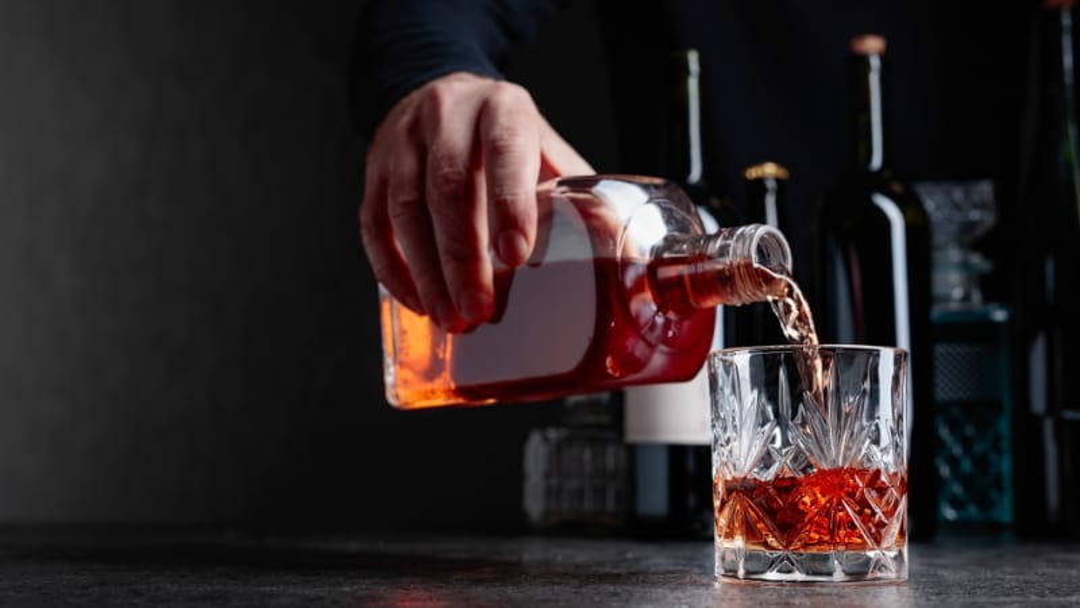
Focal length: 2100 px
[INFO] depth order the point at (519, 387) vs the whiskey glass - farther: the point at (519, 387)
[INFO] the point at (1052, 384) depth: 126.1cm
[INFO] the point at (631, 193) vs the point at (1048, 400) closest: the point at (631, 193)
